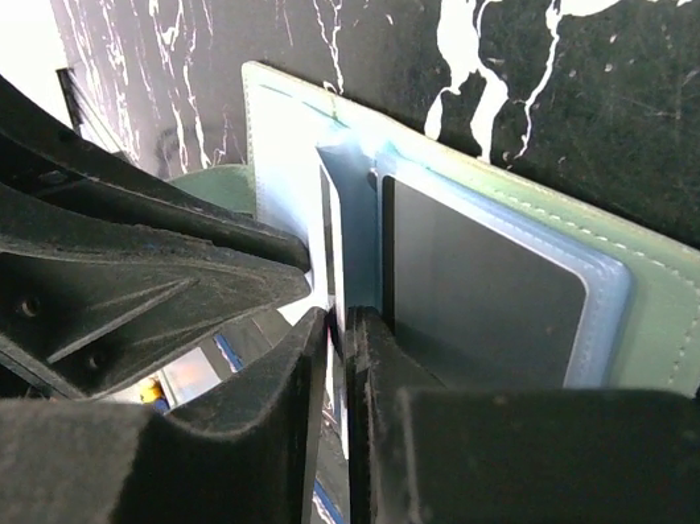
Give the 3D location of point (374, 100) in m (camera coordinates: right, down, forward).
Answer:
(0.006, -0.040, 0.128)

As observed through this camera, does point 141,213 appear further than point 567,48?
Yes

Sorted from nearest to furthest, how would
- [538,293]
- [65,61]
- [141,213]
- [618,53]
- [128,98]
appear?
[618,53]
[538,293]
[141,213]
[128,98]
[65,61]

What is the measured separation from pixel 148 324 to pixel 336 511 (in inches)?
6.45

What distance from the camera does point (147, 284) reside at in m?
0.156

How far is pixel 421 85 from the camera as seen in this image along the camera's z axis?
111mm

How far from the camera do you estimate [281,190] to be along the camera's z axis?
0.565ft

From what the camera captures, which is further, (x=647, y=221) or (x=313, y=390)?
(x=313, y=390)

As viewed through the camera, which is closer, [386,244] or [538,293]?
[538,293]

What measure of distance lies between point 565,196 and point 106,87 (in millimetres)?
425

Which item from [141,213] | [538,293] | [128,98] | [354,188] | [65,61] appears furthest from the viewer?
[65,61]

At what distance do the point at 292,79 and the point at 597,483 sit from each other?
5.68 inches

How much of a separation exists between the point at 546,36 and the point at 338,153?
2.46 inches

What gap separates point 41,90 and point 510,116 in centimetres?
66.2

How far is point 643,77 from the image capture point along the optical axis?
7.2 centimetres

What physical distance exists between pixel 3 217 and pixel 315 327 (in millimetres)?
81

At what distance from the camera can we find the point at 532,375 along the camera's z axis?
0.105m

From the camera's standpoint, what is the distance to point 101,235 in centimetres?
14.1

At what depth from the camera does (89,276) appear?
0.492 feet

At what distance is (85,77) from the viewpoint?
1.641 feet

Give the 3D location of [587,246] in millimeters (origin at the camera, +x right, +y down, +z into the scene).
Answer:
(40, -3, 87)

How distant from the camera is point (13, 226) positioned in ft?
0.420

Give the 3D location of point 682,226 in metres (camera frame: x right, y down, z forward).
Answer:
(0.049, -0.005, 0.074)
